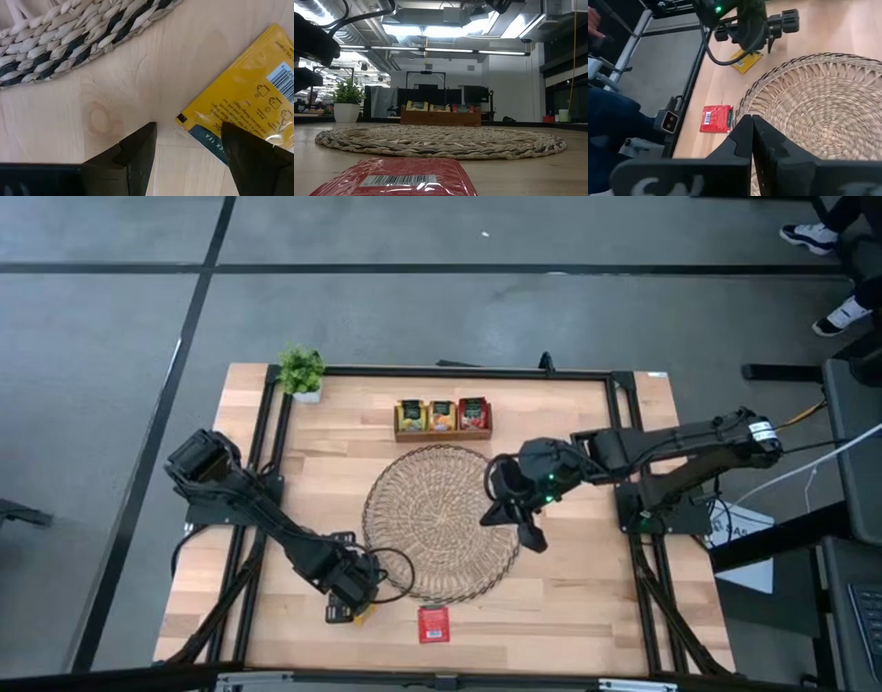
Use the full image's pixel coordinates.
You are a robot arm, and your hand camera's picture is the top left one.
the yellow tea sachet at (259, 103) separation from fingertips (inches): 2
